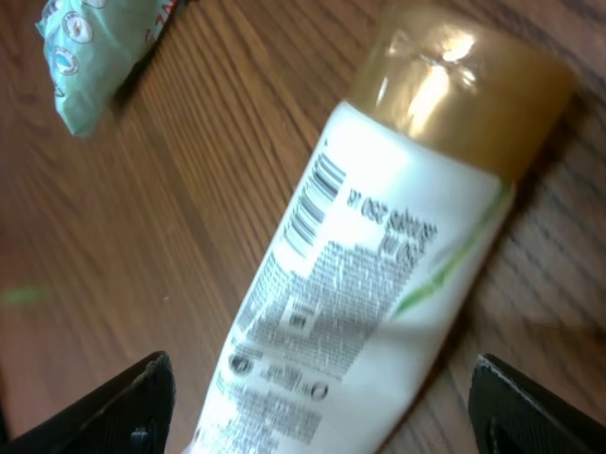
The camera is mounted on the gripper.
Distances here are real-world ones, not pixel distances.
distance from the point at <359, 303> to the point at <587, 19> ... 3.8 in
distance from the point at <234, 331> to the point at <106, 69> ... 5.8 in
distance from the point at <365, 175> to the point at <80, 42> ... 6.2 in
the point at <587, 19> or the point at <106, 69> farther away ... The point at <106, 69>
the point at <365, 175>-to-point at <80, 42> depth gap ... 3.4 in
the point at <342, 182> depth (from camera) ... 4.0 in
sensor-to-point at <234, 331> distance ... 5.2 in
the point at <359, 303> distance to camera ... 4.3 in
